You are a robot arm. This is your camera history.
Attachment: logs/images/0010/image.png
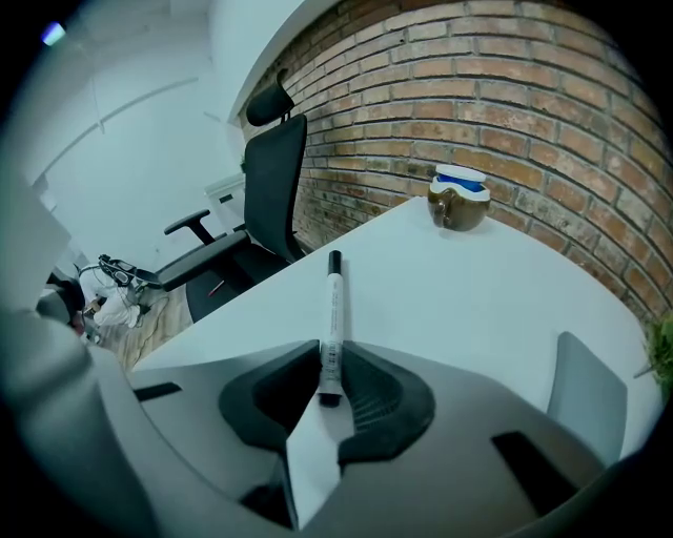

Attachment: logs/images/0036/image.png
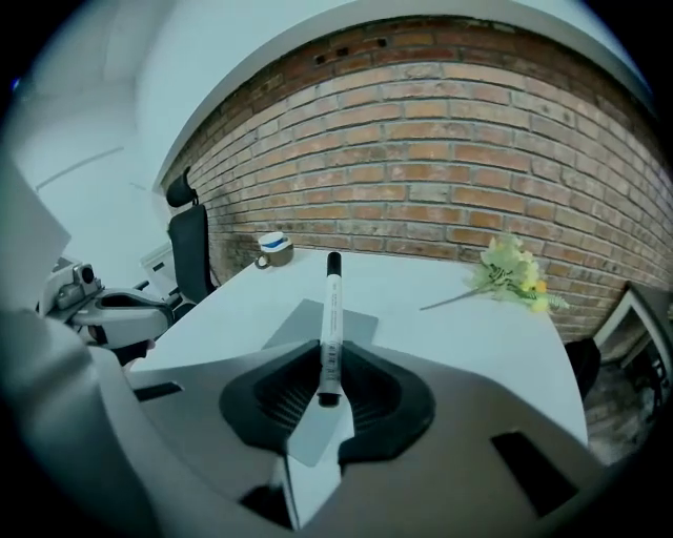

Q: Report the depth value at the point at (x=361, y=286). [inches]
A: 13.5 inches
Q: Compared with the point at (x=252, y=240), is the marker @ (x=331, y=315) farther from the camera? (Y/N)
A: N
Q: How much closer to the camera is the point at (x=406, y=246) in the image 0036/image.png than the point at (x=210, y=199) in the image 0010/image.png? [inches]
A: 21.1 inches
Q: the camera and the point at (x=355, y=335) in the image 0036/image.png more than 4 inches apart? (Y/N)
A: Y
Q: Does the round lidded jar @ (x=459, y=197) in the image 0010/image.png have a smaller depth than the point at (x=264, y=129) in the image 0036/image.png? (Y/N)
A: Y
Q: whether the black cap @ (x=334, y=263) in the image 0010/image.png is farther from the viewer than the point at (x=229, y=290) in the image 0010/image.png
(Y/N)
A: N
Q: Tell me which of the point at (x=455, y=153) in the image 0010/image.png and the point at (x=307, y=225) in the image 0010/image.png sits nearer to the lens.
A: The point at (x=455, y=153) in the image 0010/image.png
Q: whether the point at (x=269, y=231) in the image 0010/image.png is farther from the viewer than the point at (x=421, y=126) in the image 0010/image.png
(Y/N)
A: Y
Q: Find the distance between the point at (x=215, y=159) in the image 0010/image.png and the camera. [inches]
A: 56.1 inches
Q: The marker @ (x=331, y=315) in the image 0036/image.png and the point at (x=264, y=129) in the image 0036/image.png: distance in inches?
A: 29.0 inches
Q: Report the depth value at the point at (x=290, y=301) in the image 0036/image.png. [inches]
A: 13.0 inches
